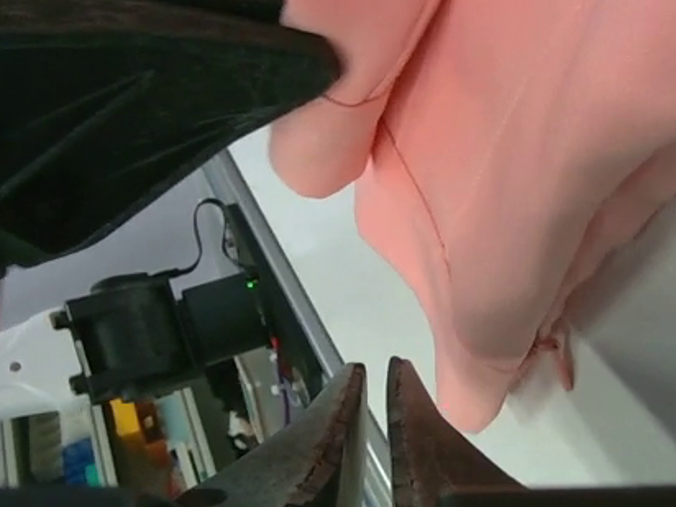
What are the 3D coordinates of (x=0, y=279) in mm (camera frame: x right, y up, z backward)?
(-78, -6, -158)

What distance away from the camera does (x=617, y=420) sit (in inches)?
5.62

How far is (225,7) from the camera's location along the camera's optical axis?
0.140 m

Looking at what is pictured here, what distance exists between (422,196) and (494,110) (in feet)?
0.142

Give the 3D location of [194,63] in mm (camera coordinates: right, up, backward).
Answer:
(-29, 38, -137)

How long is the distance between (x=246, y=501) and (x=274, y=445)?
2.3cm

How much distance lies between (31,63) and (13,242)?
0.142ft

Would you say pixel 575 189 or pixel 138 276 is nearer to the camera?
pixel 575 189

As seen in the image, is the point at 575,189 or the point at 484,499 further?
the point at 575,189

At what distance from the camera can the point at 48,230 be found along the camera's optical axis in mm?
157

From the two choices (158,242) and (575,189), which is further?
(158,242)

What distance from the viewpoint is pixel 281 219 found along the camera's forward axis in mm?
452

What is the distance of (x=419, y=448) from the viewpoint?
8.9 centimetres

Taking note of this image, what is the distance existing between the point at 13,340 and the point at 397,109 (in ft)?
1.185

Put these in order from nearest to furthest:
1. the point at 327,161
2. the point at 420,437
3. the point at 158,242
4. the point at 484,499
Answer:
the point at 484,499 < the point at 420,437 < the point at 327,161 < the point at 158,242

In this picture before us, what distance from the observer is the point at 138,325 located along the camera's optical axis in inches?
18.30

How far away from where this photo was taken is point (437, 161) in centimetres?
16.8

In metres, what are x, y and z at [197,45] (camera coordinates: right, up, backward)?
(-0.027, 0.041, -0.133)

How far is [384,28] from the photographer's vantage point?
0.144 meters

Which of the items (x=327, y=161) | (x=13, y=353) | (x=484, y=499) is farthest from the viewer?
(x=13, y=353)

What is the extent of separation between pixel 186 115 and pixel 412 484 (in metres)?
0.099

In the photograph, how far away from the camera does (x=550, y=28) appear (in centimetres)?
11.8

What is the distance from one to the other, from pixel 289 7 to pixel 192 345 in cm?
37.9
